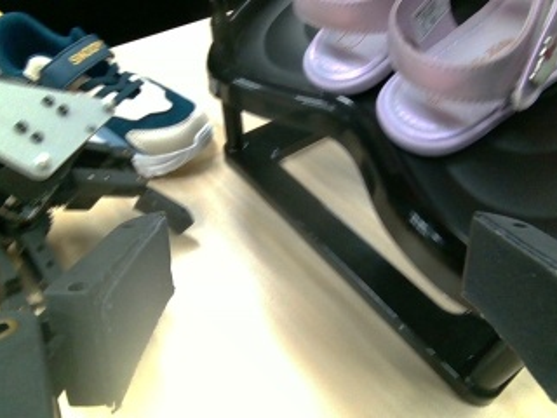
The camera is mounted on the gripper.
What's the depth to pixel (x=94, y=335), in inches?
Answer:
Around 2.5 in.
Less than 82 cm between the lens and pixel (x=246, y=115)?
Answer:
yes
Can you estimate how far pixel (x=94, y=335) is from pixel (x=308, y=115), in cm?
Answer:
Best guess: 17.1 cm.
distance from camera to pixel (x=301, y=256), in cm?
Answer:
Roughly 27.0 cm from the viewpoint.
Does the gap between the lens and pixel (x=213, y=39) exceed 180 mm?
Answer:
yes
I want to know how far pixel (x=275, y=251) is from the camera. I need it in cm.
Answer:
Estimated at 27.5 cm.
